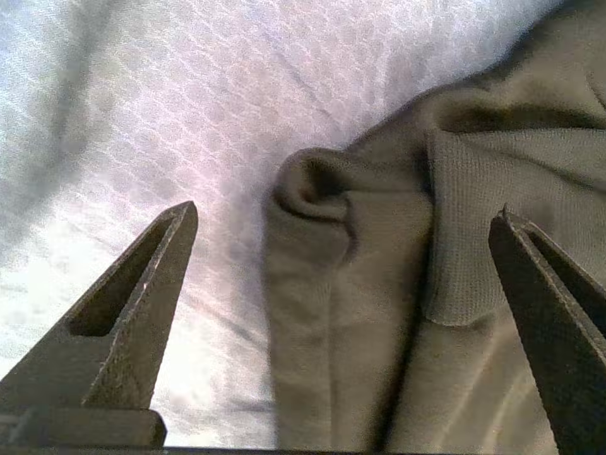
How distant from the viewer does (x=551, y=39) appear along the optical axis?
0.177 meters

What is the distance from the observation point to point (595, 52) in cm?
18.7

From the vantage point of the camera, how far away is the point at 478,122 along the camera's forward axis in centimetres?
17.5

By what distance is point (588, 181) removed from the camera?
188 millimetres

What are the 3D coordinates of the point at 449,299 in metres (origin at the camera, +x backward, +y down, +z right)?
(-0.158, 0.028, 0.057)

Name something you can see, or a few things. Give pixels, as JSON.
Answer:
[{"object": "ribbed cuff", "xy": [475, 221]}]

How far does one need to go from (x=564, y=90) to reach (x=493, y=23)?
0.151ft

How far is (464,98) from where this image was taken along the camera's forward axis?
16.6 cm

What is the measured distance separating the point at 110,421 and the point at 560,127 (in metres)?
0.208

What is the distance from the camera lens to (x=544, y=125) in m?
0.186

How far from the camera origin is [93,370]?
0.066 metres

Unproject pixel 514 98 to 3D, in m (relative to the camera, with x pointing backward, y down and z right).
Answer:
(-0.176, -0.056, 0.092)

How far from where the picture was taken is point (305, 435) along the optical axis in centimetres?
17.2
